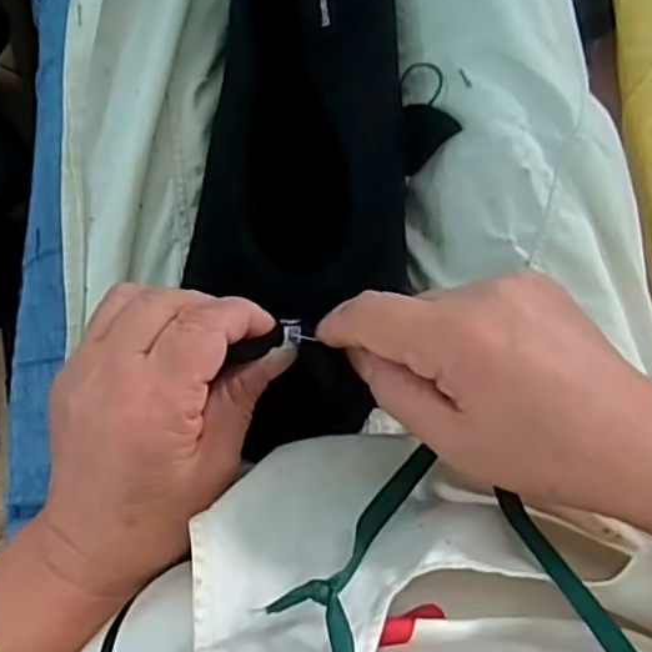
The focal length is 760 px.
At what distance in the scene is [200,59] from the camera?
348 millimetres

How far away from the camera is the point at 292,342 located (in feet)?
1.07

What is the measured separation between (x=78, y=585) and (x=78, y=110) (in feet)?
0.67

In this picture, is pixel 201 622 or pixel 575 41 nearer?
pixel 201 622

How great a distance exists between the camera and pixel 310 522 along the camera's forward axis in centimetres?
30.0

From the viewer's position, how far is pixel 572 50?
0.39 m

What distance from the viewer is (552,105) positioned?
37.0cm

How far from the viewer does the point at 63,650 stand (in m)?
0.28

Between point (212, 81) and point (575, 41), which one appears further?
point (575, 41)

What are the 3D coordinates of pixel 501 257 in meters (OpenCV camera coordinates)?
(0.086, -0.034, 0.378)

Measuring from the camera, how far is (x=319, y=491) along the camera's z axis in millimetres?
312

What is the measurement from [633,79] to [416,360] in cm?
40.8

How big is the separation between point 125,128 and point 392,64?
0.424 feet

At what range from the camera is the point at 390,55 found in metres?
0.35

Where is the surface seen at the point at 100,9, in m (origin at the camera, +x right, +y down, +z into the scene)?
(-0.101, -0.142, 0.326)

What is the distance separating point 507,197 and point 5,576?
0.899 ft

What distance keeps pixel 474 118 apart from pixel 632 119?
0.28 meters

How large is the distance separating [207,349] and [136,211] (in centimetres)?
10.5

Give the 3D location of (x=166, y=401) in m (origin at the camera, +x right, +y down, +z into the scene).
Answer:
(-0.056, 0.026, 0.269)

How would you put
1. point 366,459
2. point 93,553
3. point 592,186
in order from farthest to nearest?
point 592,186, point 366,459, point 93,553

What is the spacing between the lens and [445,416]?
0.29 meters

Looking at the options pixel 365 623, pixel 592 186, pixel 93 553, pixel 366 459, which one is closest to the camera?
pixel 365 623

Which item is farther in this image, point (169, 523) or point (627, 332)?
point (627, 332)
